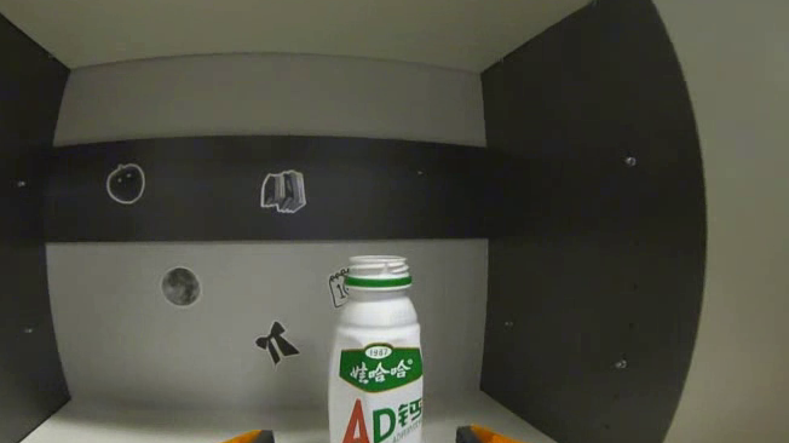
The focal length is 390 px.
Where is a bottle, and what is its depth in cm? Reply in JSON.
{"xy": [376, 391], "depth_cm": 21.0}
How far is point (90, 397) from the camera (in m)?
0.343
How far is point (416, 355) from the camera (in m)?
0.220
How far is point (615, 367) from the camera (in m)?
0.241
